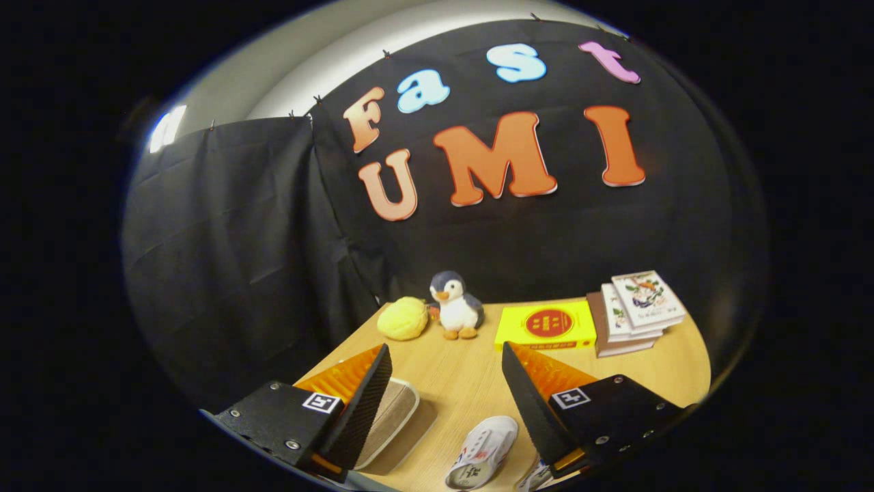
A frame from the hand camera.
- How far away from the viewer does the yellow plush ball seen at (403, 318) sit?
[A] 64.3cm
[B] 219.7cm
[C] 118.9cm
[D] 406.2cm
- A
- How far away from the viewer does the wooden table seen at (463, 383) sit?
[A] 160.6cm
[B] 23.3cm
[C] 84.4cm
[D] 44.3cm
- D
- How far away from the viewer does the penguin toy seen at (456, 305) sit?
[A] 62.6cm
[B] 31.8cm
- A
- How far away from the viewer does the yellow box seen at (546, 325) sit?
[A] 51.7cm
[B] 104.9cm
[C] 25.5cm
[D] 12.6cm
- A
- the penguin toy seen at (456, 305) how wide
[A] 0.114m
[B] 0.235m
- A
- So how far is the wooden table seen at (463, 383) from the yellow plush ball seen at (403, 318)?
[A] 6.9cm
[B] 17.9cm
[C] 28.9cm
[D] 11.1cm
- C
